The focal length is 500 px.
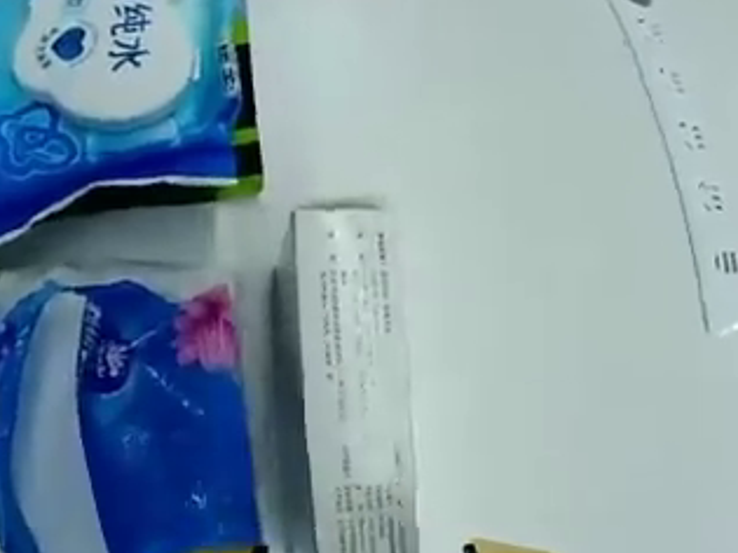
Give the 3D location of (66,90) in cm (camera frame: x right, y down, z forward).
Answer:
(-10.6, -7.0, 14.4)

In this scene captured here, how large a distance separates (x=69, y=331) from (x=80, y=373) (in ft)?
0.039

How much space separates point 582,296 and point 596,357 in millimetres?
29

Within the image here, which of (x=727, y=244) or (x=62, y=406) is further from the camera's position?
(x=727, y=244)

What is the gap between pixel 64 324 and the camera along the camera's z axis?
0.114 meters

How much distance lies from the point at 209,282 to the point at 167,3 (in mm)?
114

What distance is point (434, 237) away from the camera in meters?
0.204

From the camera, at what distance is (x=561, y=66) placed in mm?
244

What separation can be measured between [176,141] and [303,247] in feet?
0.211

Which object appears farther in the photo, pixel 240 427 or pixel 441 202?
pixel 441 202

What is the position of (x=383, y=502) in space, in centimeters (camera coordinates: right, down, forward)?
(0.4, 5.8, 11.8)

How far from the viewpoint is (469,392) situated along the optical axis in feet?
0.636

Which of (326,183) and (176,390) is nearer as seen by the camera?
(176,390)

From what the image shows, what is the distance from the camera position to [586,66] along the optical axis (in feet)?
0.819

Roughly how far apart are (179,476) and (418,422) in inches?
3.82

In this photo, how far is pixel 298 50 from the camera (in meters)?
0.209

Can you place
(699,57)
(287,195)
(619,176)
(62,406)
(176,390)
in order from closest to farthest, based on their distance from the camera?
1. (62,406)
2. (176,390)
3. (287,195)
4. (619,176)
5. (699,57)

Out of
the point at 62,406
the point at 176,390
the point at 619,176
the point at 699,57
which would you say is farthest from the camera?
the point at 699,57

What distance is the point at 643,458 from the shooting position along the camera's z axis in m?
0.208

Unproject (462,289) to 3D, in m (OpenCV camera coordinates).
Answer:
(0.039, 0.005, 0.202)

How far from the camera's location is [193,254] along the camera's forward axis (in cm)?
18.0

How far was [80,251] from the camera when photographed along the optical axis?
0.170 m
